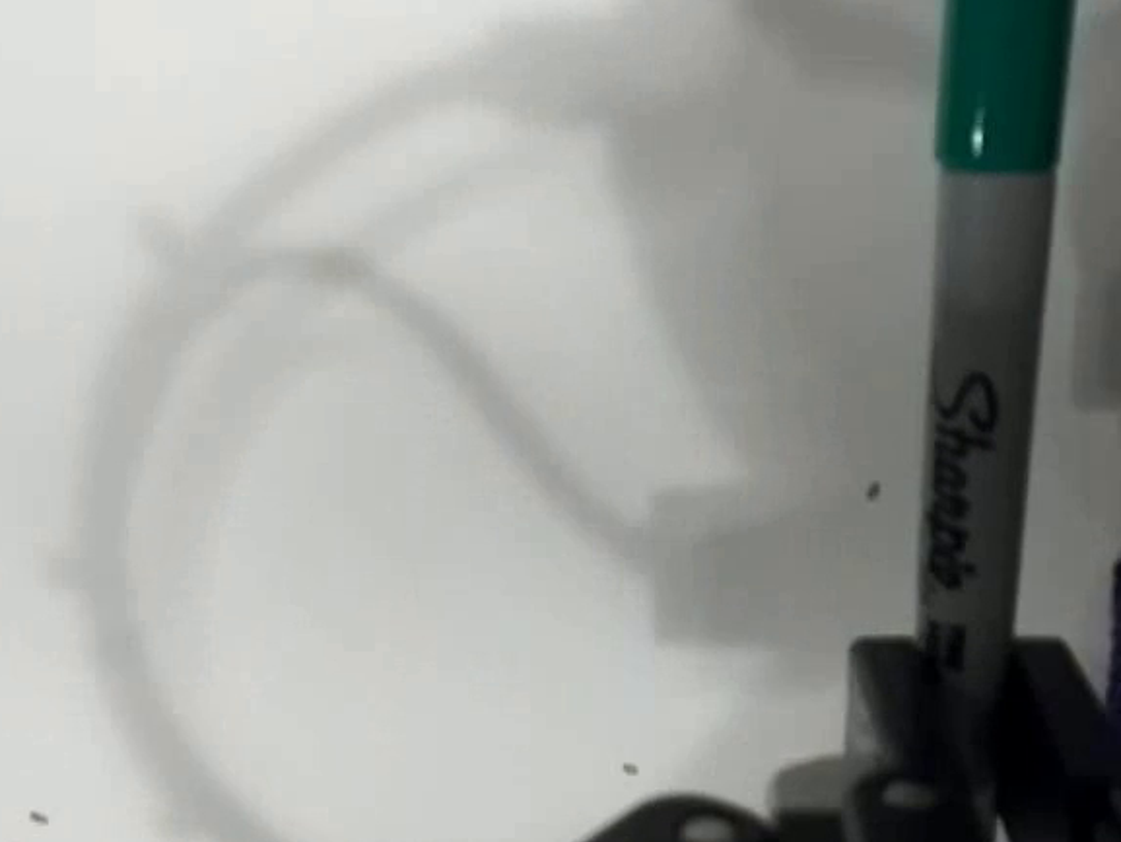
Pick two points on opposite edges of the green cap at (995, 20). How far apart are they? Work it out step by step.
Physical size ≈ 1.2 cm
Edge pixels: (942, 16), (1068, 27)
Apparent size = √((1068 − 942)² + (27 − 16)²) = 126 px
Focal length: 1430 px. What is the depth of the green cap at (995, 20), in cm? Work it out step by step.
Distance from the camera = focal length × physical size / apparent size = 1430 × 1.2 / 126 = 13.6 cm
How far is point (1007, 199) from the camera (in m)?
0.144
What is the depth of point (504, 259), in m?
0.225
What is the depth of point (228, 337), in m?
0.232
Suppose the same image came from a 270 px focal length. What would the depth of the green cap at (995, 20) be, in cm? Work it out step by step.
Distance from the camera = focal length × physical size / apparent size = 270 × 1.2 / 126 = 2.6 cm
